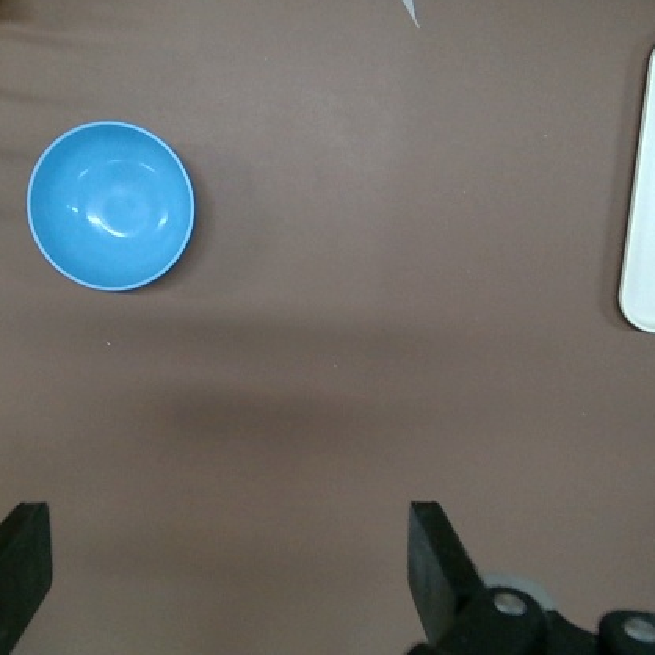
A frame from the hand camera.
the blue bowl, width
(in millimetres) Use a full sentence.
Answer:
The blue bowl is approximately 133 mm in width.
